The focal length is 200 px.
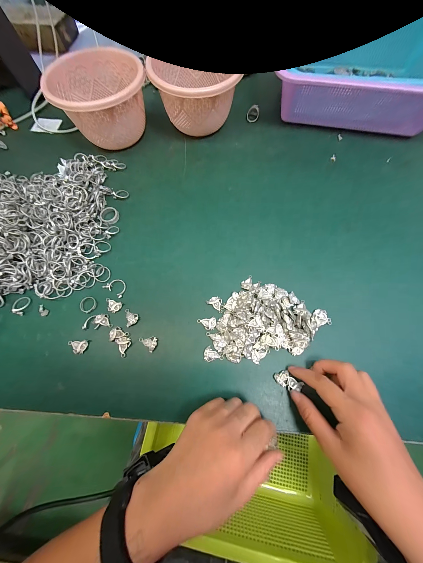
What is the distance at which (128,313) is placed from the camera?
251 mm

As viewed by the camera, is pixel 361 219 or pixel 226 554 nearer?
pixel 226 554

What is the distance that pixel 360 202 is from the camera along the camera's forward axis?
0.309 meters

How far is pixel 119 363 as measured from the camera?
23.4 cm

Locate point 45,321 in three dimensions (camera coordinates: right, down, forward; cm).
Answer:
(-21.3, 5.1, 25.3)

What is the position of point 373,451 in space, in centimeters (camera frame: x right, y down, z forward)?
(12.2, 12.9, 14.9)

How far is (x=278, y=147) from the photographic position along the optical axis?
35.7 cm

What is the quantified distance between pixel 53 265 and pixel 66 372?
13.8 cm

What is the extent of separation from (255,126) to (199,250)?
28.9cm

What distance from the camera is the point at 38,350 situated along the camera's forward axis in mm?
243

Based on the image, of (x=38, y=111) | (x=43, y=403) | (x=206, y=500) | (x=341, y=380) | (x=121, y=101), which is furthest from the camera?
(x=38, y=111)

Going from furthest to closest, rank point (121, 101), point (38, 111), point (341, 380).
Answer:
point (38, 111), point (121, 101), point (341, 380)

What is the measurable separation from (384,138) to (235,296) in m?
0.414

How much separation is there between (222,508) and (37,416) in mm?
1070

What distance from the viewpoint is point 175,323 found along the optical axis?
0.249 metres

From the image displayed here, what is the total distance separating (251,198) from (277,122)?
198mm

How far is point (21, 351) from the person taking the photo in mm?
243

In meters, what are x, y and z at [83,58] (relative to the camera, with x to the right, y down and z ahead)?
(-0.207, -0.362, 0.318)

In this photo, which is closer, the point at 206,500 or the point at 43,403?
the point at 206,500

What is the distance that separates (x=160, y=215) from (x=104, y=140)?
173 mm

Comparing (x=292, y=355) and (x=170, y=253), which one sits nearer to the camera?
(x=292, y=355)

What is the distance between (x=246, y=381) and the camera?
22.5 centimetres

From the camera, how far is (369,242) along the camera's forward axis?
0.943 ft
